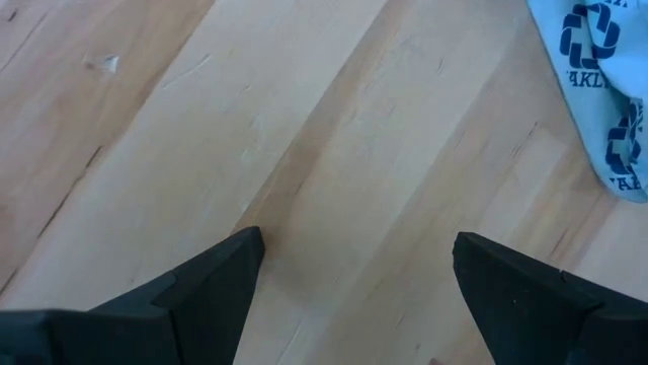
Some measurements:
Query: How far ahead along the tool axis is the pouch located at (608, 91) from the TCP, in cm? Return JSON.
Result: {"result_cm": 3.2}
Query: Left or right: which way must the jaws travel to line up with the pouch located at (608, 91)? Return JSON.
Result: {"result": "right"}
